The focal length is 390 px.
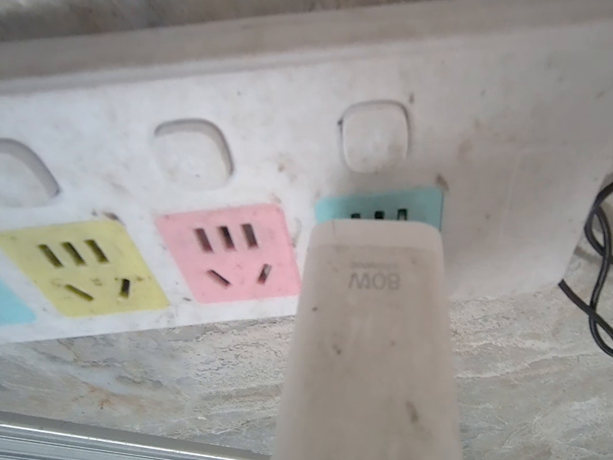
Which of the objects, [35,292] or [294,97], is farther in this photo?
[35,292]

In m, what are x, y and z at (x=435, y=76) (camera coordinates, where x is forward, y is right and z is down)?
(0.081, 0.028, -0.030)

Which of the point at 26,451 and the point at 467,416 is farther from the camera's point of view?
the point at 26,451

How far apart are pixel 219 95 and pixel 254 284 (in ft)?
0.18

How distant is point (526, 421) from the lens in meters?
0.25

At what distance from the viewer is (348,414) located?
69 millimetres

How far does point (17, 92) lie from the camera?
0.09 metres

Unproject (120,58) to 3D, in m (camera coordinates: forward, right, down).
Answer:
(0.094, -0.039, -0.034)

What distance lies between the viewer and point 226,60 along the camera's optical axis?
8.6 cm

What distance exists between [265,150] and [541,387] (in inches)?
9.09

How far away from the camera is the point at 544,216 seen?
10.0 cm

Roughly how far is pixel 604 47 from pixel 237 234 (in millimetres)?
96

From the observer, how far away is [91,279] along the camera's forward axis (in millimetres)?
126

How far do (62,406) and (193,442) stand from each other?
0.261ft

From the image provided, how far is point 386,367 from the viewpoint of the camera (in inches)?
2.88

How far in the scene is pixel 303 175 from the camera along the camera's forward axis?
9.9 cm

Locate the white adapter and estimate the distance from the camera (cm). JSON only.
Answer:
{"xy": [367, 381], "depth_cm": 7.2}
